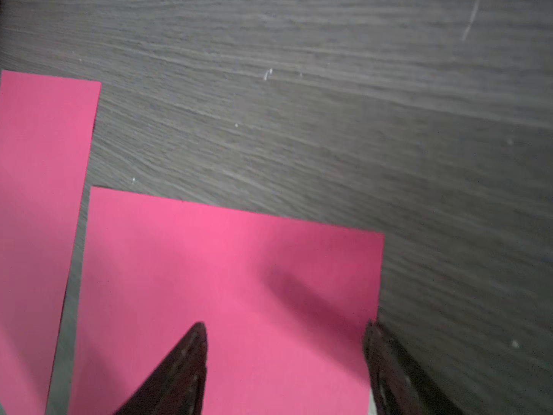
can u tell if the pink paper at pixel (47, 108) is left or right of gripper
Left.
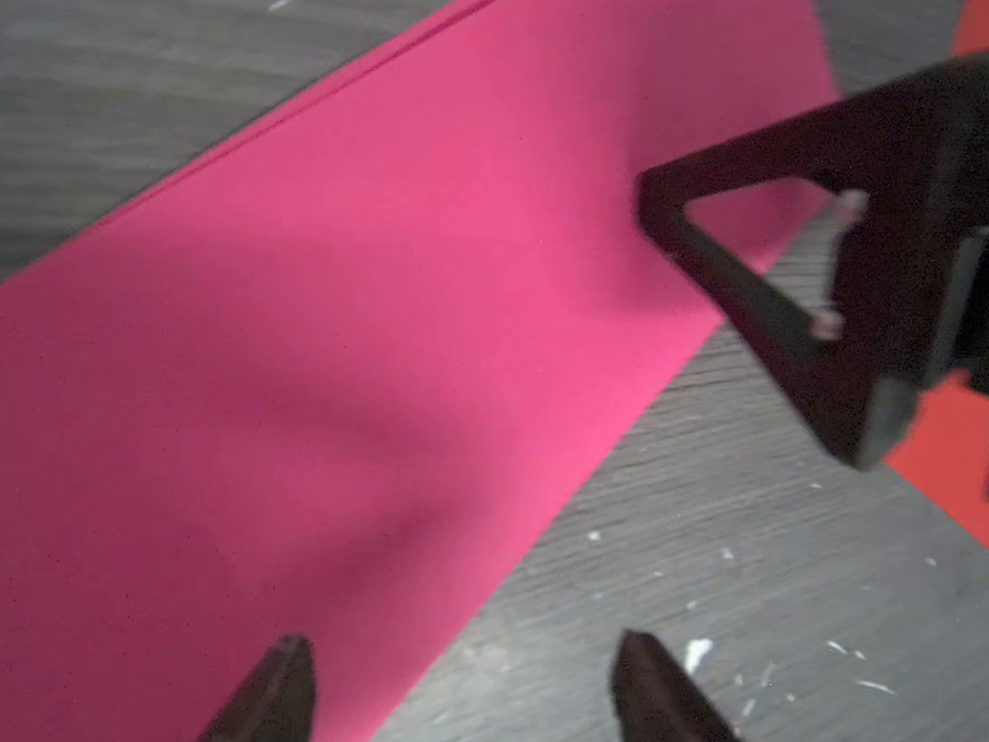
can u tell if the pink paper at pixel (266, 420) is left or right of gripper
Left.
